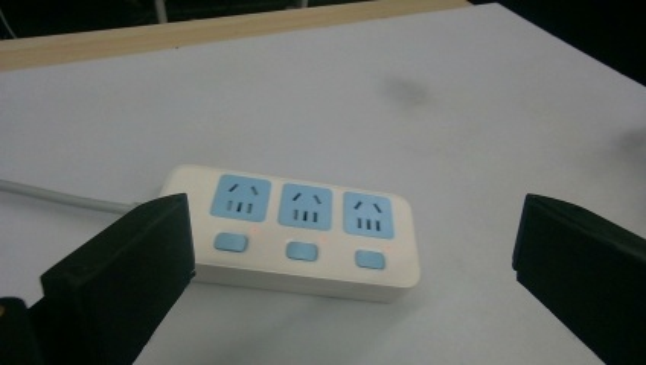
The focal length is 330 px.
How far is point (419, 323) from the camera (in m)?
0.217
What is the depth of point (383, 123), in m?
0.338
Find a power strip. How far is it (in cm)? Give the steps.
Pixel: (294, 236)
Edges: (284, 289), (296, 182)
Size in the image = √((296 - 284)² + (289 - 182)²) = 108 px
Physical size ≈ 7.1 cm
Distance from the camera = focal length × physical size / size in the image = 330 × 7.1 / 108 = 21.7 cm
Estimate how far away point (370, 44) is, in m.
0.437
